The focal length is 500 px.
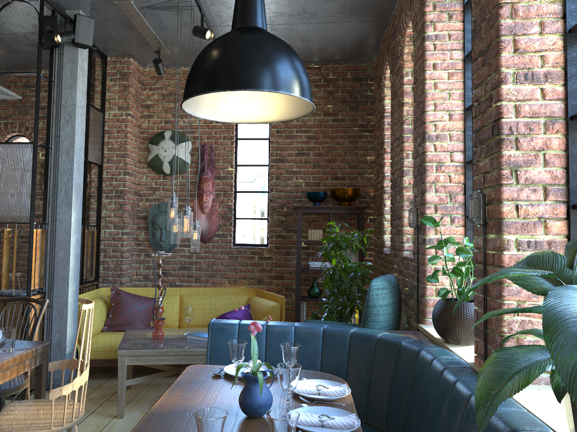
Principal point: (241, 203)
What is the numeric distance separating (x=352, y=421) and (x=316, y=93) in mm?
4340

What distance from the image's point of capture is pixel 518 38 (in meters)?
1.96

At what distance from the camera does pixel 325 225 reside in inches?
217

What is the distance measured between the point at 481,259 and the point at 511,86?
2.37ft

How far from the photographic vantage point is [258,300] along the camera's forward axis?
5.17 metres

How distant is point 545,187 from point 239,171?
160 inches

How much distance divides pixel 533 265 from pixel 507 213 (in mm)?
424

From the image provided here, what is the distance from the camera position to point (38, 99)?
414 cm

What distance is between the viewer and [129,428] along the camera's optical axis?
3.45 meters

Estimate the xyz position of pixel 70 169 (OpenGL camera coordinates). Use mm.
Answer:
(-1488, 298, -4315)

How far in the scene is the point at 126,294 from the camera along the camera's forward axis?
495 centimetres

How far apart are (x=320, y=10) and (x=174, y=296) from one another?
3.18 meters

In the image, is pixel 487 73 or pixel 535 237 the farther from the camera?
pixel 487 73

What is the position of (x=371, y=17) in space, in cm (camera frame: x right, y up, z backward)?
(116, 167, -445)

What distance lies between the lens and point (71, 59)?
4.38m

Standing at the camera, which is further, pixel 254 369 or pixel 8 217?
pixel 8 217

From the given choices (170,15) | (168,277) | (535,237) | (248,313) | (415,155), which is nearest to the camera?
(535,237)

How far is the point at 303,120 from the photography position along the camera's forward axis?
5610mm

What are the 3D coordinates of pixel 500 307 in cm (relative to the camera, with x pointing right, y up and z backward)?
(100, -41, -192)

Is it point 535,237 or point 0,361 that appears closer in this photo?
point 535,237

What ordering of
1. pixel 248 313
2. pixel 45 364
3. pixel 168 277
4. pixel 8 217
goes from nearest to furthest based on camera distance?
1. pixel 45 364
2. pixel 8 217
3. pixel 248 313
4. pixel 168 277

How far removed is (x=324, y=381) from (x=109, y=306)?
10.7 ft

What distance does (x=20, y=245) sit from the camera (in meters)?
5.94
